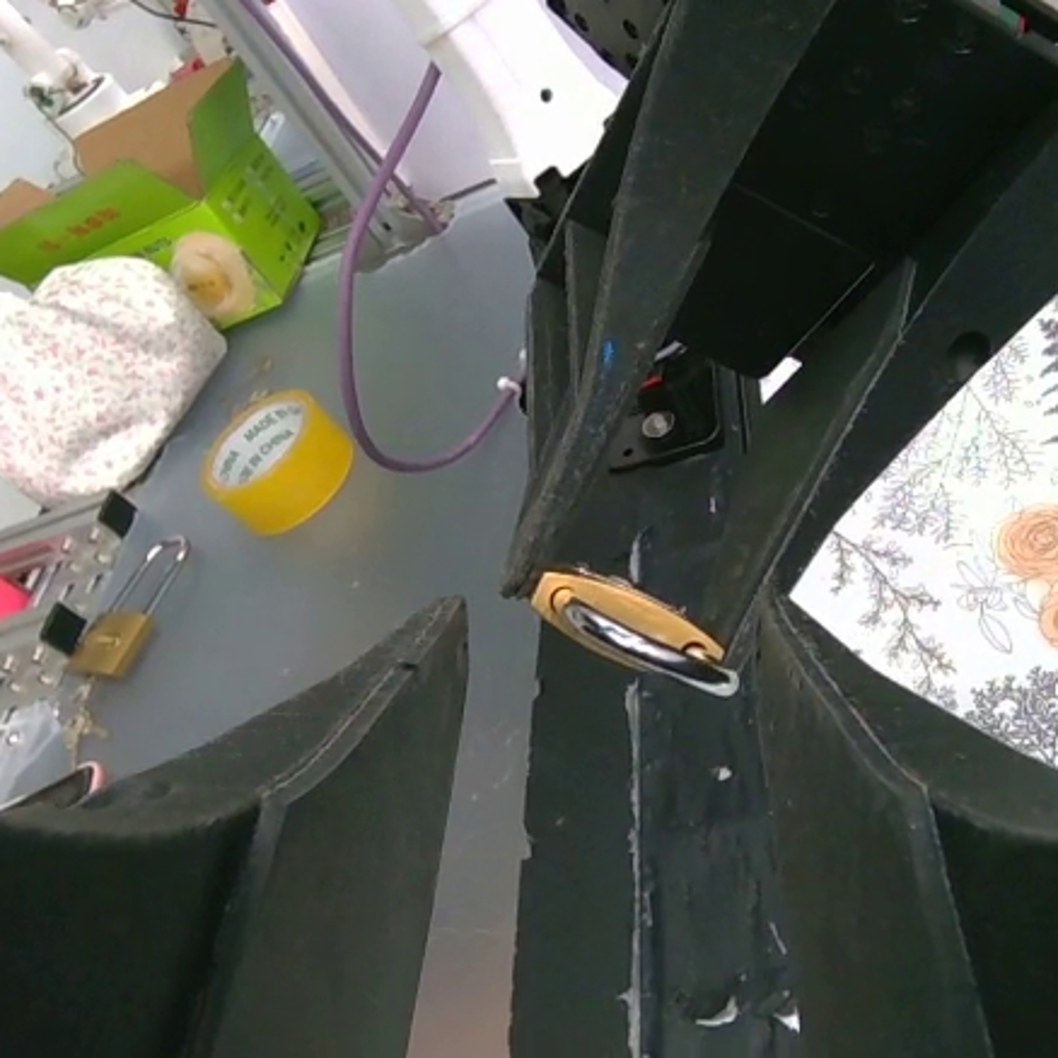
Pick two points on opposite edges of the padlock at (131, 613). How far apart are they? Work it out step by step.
Physical size ≈ 11.4 cm
Edges: (93, 675), (179, 538)
Apparent size = √((179 - 93)² + (675 - 538)²) = 162 px
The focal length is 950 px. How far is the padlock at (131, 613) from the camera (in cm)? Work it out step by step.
Depth = focal length · physical size / apparent size = 950 · 11.4 / 162 = 66.9 cm
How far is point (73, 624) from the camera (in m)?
0.677
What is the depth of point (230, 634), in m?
0.609
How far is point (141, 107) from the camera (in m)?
0.855
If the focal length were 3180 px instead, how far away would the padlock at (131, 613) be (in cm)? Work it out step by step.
Depth = focal length · physical size / apparent size = 3180 · 11.4 / 162 = 223.8 cm
